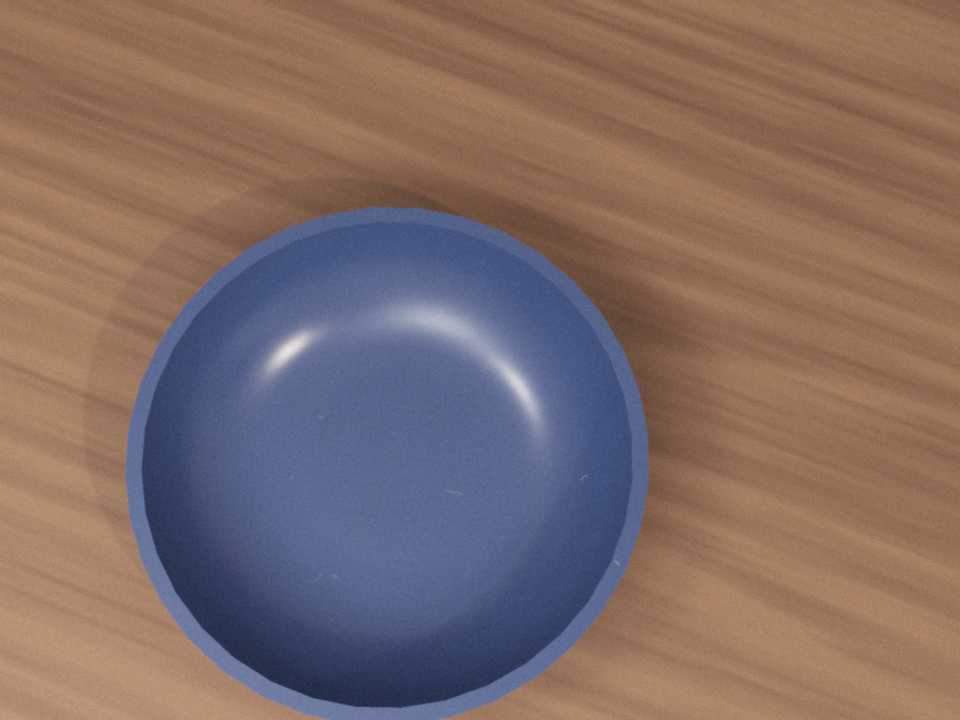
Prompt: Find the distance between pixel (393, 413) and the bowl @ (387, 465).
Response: Approximately 0.011 m

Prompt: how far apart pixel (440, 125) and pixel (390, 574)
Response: Approximately 0.097 m

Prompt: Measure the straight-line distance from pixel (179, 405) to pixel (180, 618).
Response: Approximately 0.041 m

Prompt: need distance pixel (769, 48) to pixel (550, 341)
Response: Approximately 0.087 m

